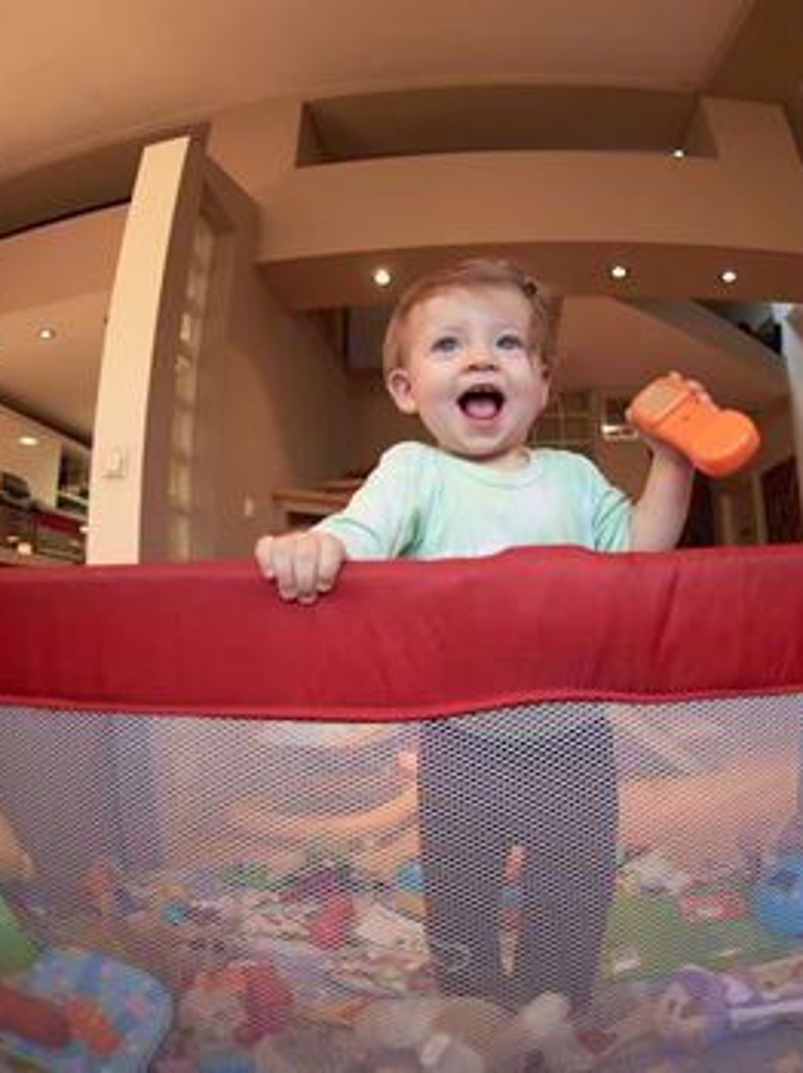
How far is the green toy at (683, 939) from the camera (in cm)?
24.2
